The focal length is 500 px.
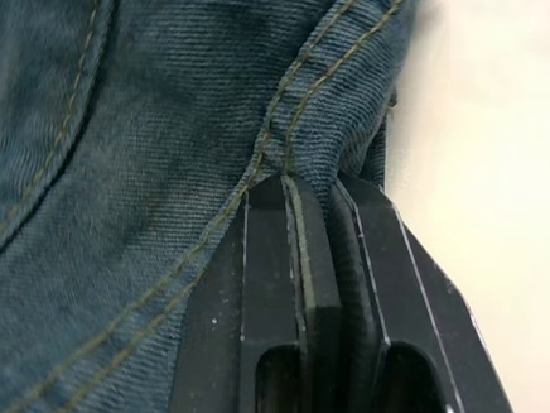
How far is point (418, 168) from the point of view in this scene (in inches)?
4.61

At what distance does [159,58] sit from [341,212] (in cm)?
5.4

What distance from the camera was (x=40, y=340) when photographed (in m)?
0.10

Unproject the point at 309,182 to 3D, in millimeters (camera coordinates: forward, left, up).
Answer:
(86, -6, 4)

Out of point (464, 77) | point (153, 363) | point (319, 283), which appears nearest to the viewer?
point (319, 283)

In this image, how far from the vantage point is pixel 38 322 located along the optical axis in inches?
3.96

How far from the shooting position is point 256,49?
96 millimetres

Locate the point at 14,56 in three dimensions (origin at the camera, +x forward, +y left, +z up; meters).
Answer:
(0.116, 0.062, 0.036)

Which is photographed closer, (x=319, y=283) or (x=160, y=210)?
(x=319, y=283)

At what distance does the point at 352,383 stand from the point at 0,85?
0.348 ft

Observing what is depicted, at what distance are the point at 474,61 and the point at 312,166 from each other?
0.07 meters

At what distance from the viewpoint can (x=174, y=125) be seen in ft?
0.34

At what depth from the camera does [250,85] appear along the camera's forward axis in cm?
9.8

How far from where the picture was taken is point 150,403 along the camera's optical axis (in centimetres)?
8.0

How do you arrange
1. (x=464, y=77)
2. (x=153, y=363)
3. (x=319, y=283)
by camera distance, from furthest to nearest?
(x=464, y=77), (x=153, y=363), (x=319, y=283)

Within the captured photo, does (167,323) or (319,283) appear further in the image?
(167,323)

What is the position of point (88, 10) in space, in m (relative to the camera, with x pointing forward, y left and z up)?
(0.108, 0.041, 0.043)

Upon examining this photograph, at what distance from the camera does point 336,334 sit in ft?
0.20

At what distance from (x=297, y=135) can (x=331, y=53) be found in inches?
0.68

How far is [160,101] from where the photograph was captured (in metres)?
0.11

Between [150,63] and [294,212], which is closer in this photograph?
[294,212]

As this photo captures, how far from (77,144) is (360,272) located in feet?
0.25

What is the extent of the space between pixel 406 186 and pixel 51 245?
80 mm
